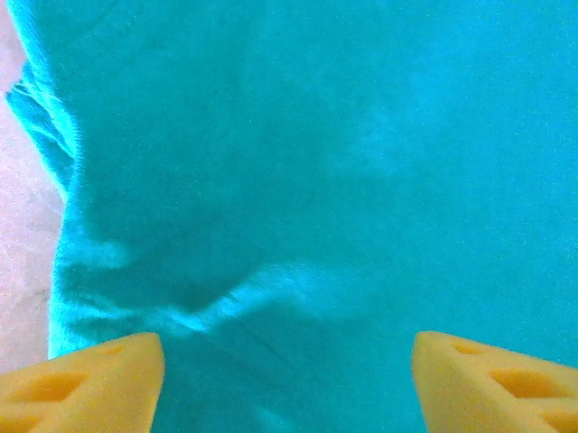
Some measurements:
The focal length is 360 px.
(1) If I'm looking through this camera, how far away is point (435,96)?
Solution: I'd say 14.6 cm.
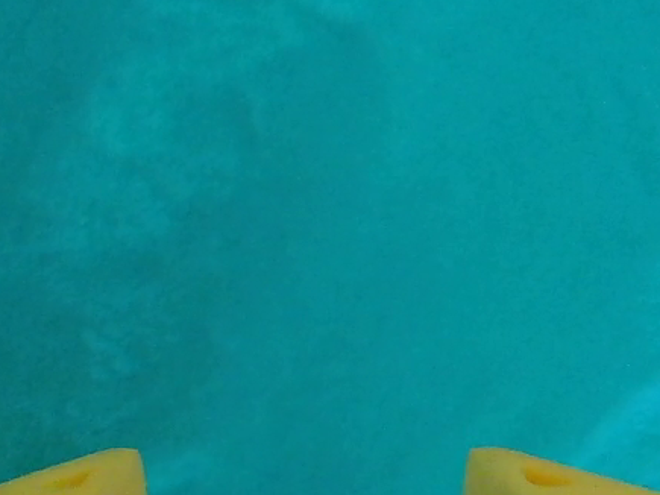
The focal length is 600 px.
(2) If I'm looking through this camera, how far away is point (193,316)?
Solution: I'd say 12.7 cm.
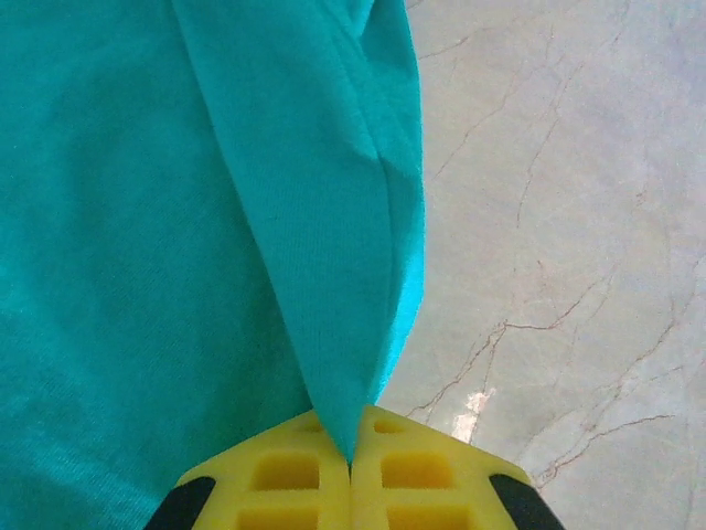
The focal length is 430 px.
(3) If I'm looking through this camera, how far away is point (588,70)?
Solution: I'd say 16.2 cm.
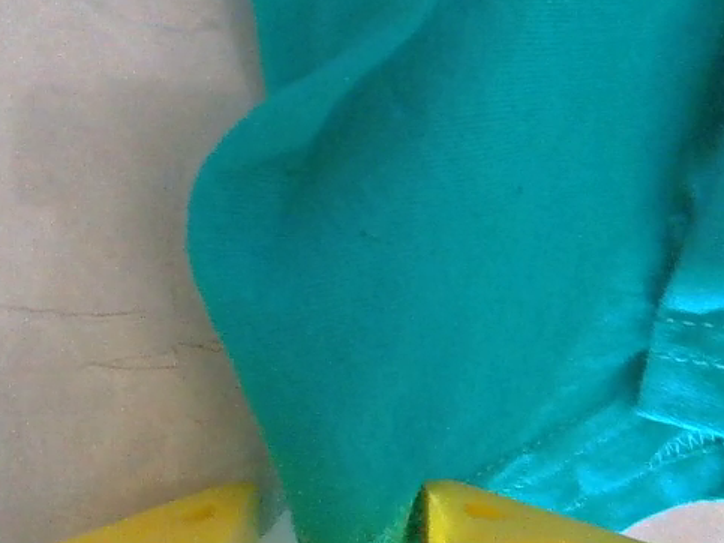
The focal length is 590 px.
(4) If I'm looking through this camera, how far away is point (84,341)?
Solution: I'd say 7.7 cm.
